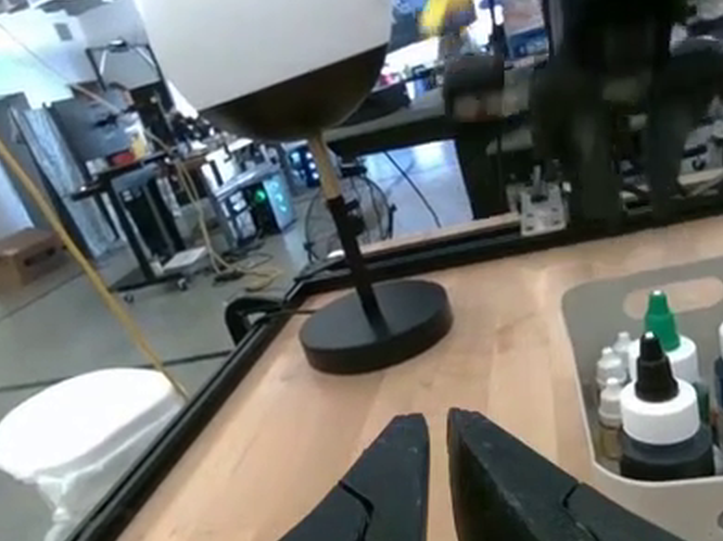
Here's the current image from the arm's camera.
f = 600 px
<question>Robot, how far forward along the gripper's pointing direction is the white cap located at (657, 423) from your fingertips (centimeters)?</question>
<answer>It's 10.1cm.</answer>
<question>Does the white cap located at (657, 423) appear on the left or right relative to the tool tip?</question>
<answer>It's right for the white cap located at (657, 423).</answer>
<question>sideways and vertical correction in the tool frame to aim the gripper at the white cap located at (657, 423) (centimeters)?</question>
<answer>You'd move 9.5cm to the right and 5.7cm down.</answer>
